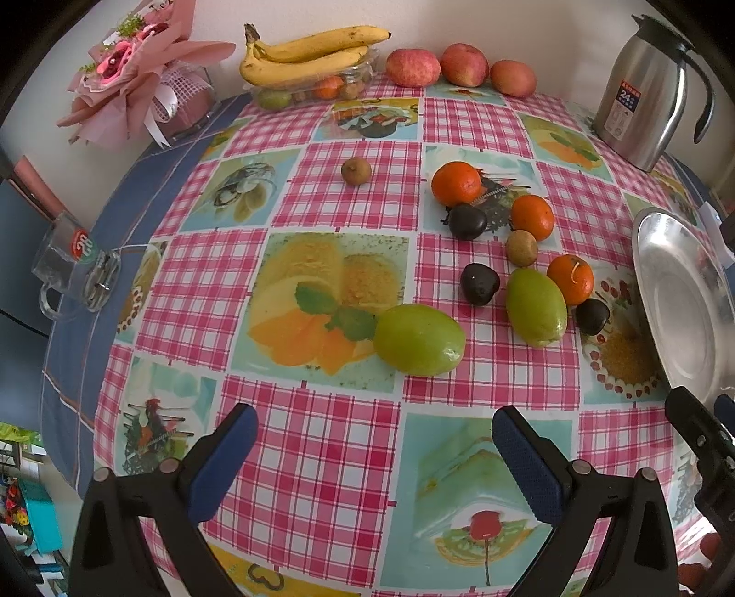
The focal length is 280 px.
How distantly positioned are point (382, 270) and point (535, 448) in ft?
0.495

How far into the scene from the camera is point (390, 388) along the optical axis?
16.4 centimetres

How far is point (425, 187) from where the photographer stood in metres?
0.220

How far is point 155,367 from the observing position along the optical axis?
0.184 m

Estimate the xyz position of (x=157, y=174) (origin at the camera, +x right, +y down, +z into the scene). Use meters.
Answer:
(-0.341, -0.235, 0.301)

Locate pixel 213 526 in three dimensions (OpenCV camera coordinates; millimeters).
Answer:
(-111, 141, 135)

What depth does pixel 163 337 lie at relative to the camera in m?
0.193

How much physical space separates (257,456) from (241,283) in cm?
12.9

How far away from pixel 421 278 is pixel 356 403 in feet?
0.304

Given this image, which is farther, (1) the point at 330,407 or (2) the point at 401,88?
(2) the point at 401,88

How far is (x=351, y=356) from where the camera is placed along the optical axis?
0.174 m

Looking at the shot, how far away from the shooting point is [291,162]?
0.250 m

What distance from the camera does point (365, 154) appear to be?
243 millimetres

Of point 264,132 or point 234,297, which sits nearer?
point 234,297

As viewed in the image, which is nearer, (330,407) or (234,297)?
(330,407)

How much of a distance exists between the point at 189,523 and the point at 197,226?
10.83 inches

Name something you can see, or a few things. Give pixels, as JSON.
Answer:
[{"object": "pink bouquet", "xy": [137, 77]}, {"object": "glass mug", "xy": [69, 271]}]

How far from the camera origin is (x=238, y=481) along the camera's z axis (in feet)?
0.483
